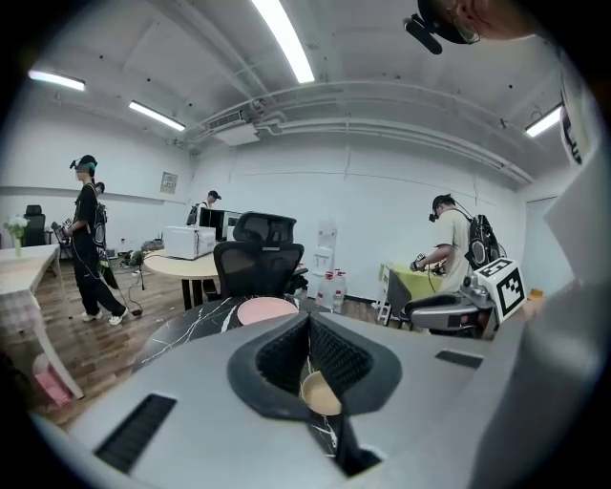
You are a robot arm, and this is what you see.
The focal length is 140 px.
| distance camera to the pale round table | 2.6 ft |
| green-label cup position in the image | Not in this picture |
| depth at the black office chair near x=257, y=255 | 2.3 ft |
